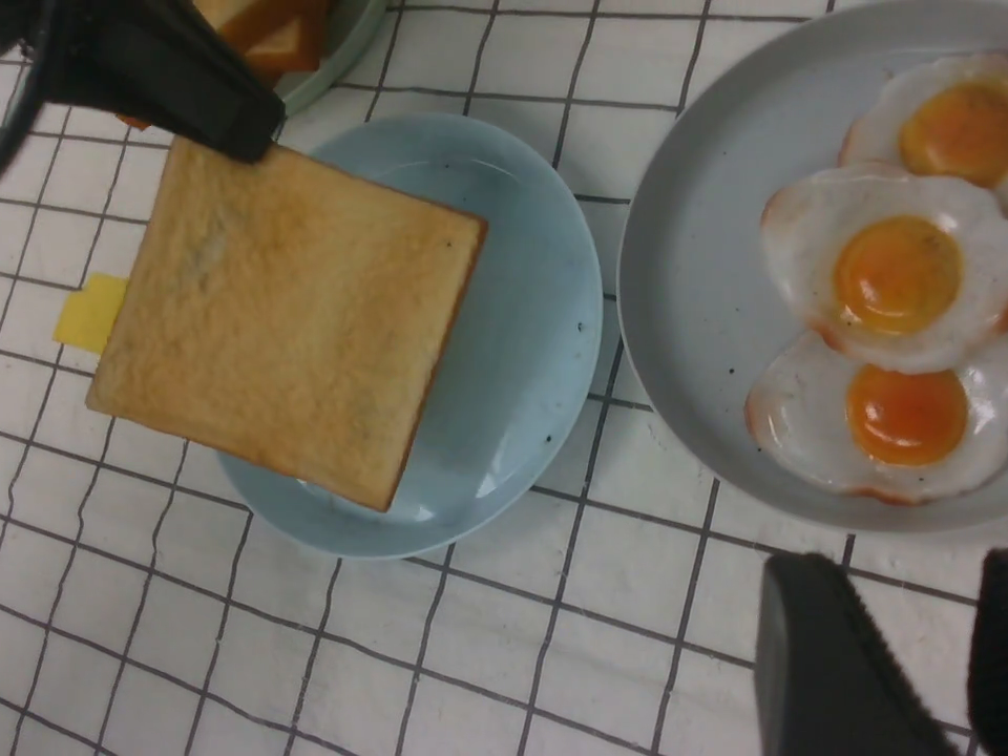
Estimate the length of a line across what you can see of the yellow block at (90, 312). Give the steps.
True span: about 3.6 cm
Endpoints: (78, 347), (104, 274)
Span in pixels = sqrt((104 - 78)^2 + (347 - 274)^2) = 77 px
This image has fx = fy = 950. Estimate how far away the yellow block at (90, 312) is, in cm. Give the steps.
Distance = focal length * true span / span in pixels = 950 * 3.6 / 77 = 44.4 cm
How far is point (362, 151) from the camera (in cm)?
42.4
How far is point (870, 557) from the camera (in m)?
0.323
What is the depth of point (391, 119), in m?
0.417
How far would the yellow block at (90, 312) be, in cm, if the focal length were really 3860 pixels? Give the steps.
Distance = focal length * true span / span in pixels = 3860 * 3.6 / 77 = 180.5 cm
